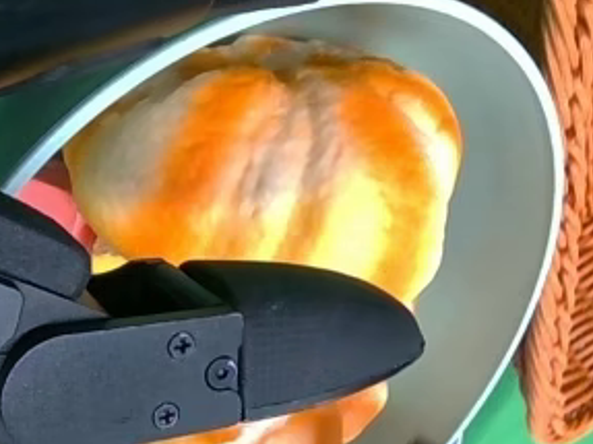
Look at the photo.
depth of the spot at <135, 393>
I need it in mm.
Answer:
120 mm
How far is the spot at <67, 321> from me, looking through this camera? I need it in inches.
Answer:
4.5 in
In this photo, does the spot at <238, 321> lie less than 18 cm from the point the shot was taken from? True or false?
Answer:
True
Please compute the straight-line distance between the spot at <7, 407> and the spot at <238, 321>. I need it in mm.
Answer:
38 mm
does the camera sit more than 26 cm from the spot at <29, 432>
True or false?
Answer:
False
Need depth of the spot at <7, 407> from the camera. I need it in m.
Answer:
0.108 m
